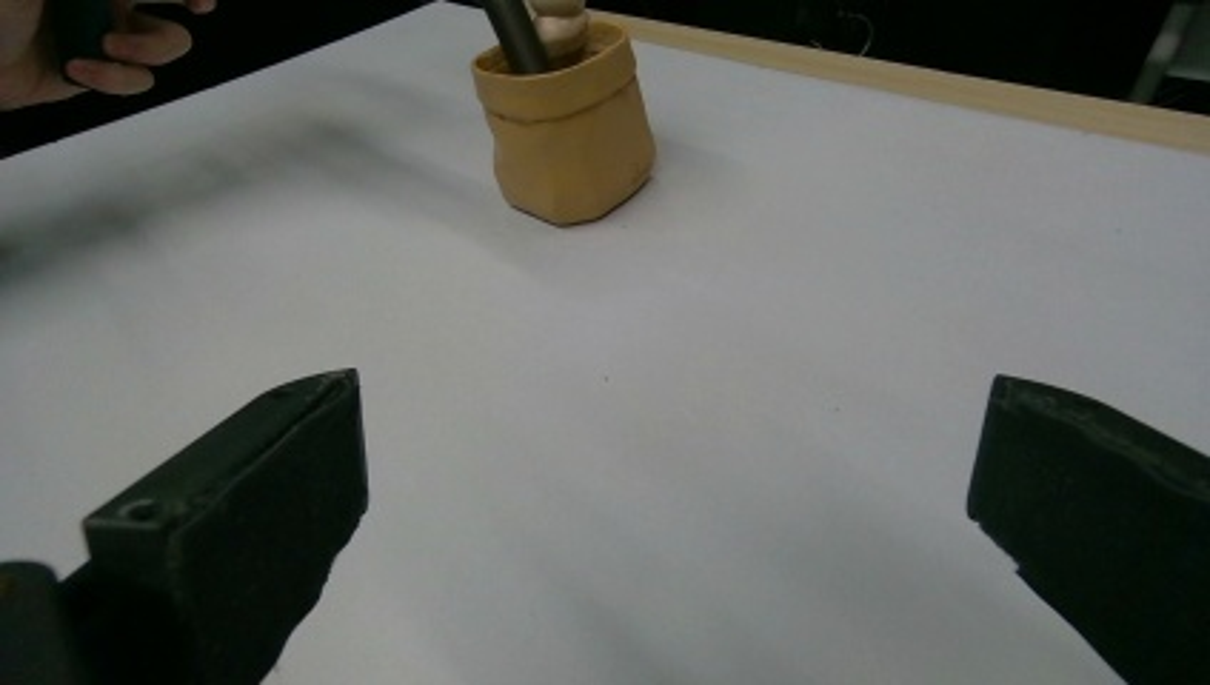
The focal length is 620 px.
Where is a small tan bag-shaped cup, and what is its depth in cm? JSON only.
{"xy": [566, 129], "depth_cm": 28.1}
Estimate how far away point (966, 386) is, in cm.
21.1
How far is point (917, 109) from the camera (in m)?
0.356
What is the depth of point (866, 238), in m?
0.277
